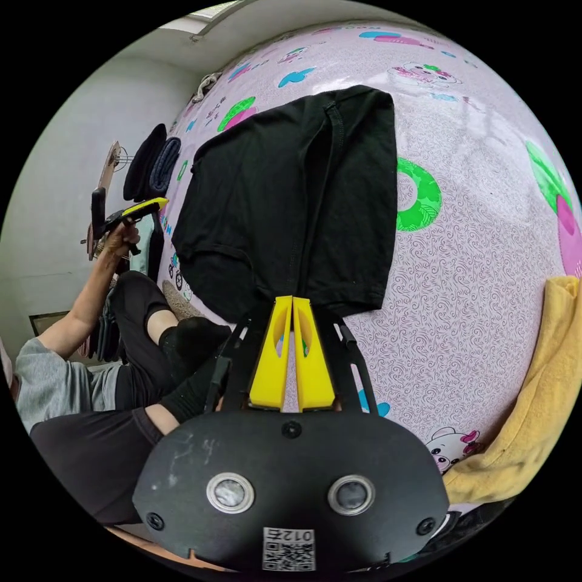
The distance between the lens and the spot at x=396, y=183 is 225 mm.
The distance between the lens and the spot at x=205, y=344 is 404 mm.
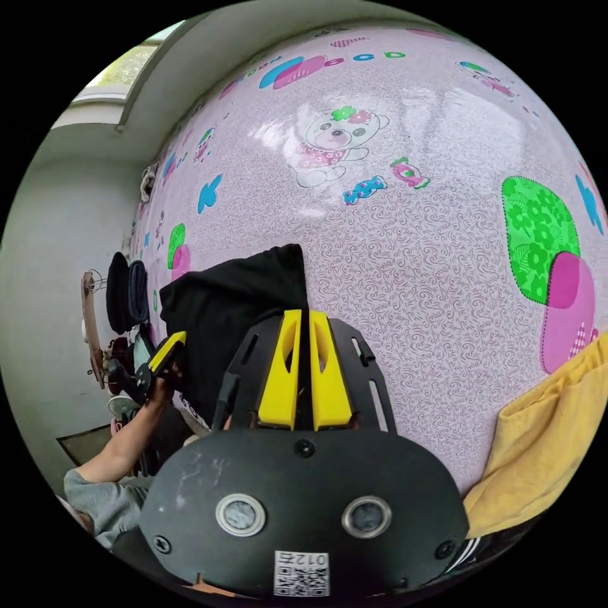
The distance between the lens and the spot at x=288, y=296 is 330 mm.
The distance between the lens and the spot at x=425, y=350 is 238 mm.
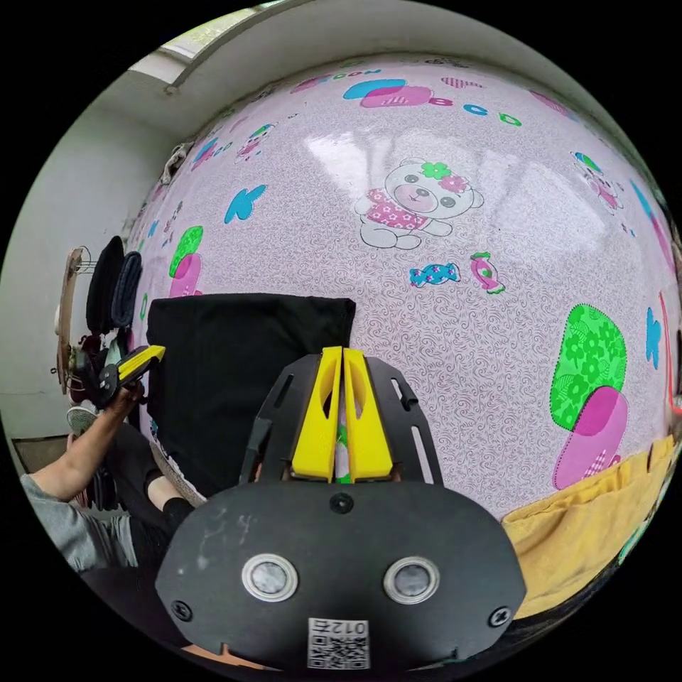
The distance between the lens and the spot at x=439, y=371 is 273 mm.
The distance between the lens and the spot at x=351, y=315 is 320 mm.
